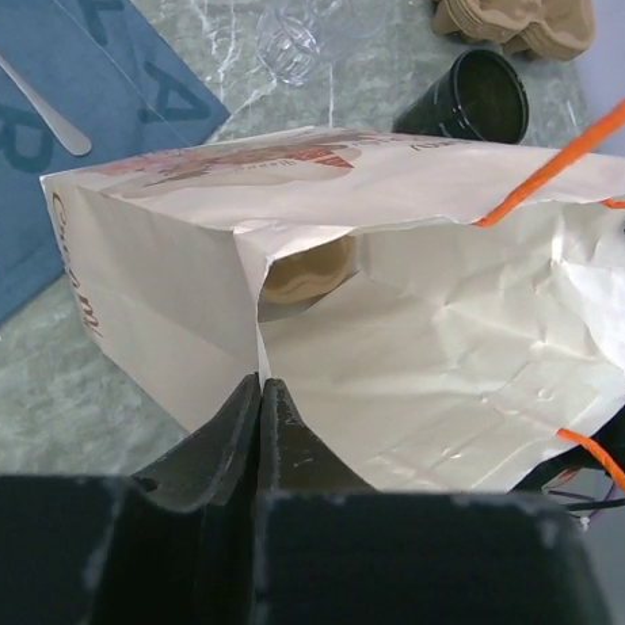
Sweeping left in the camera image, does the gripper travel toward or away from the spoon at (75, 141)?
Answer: Toward
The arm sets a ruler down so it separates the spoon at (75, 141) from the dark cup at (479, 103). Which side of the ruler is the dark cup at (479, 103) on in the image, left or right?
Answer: Right
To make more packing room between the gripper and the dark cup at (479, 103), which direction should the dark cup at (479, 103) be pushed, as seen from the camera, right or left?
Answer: Right
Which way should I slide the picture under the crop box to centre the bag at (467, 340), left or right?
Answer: Left
